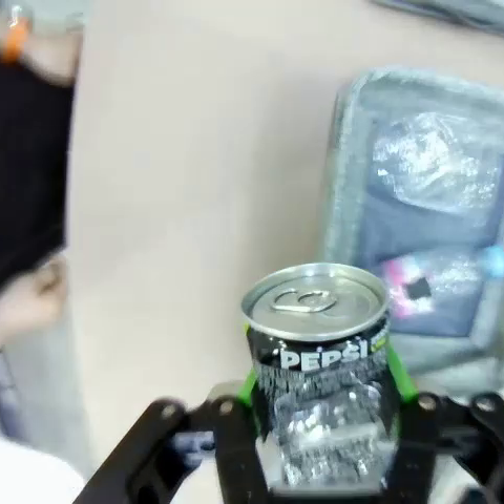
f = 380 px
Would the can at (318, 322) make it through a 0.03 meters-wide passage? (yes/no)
no

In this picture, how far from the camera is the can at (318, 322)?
roughly 11.6 centimeters

